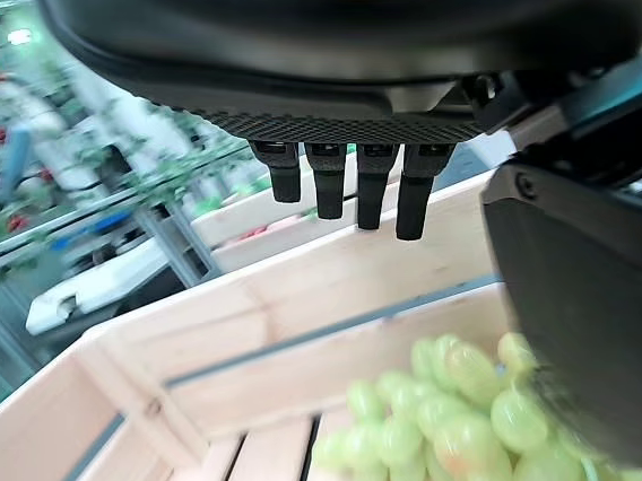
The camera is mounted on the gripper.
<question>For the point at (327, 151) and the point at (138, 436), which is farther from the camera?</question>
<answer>the point at (138, 436)</answer>
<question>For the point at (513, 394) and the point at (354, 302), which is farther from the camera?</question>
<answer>the point at (354, 302)</answer>
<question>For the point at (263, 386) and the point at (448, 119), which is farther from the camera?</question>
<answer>the point at (263, 386)</answer>
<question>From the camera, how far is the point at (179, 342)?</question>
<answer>0.281 meters</answer>
